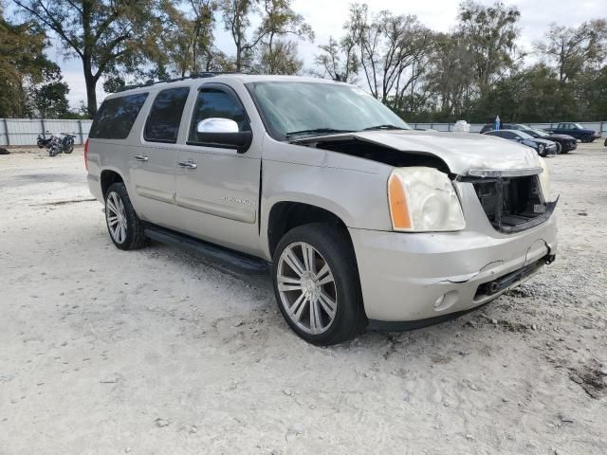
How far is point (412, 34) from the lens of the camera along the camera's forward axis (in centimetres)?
5459

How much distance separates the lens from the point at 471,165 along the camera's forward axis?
9.13 feet

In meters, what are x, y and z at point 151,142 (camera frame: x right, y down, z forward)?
(-1.49, -0.83, 4.70)

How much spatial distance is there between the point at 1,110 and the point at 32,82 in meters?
4.59

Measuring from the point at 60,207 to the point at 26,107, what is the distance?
125 ft

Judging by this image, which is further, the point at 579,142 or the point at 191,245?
the point at 579,142

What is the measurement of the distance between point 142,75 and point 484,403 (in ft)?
119

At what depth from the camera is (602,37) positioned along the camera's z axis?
1956 inches

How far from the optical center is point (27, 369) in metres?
2.91

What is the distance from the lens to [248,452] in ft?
7.19

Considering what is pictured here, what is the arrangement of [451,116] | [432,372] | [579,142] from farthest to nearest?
[451,116], [579,142], [432,372]

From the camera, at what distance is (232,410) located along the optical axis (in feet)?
8.19

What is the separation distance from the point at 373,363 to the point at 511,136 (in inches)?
903

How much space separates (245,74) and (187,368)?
2.54 m

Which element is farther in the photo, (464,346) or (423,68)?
(423,68)

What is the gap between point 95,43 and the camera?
31.6 metres

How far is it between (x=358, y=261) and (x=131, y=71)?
117ft

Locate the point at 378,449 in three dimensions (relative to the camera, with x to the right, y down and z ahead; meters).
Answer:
(0.34, 1.02, 2.19)

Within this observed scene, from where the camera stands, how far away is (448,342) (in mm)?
3193

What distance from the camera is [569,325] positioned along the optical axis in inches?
133

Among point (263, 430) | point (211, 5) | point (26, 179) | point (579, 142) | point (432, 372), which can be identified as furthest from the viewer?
point (211, 5)

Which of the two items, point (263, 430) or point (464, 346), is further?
point (464, 346)

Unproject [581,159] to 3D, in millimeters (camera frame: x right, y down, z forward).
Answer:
(11731, -2858, 20234)
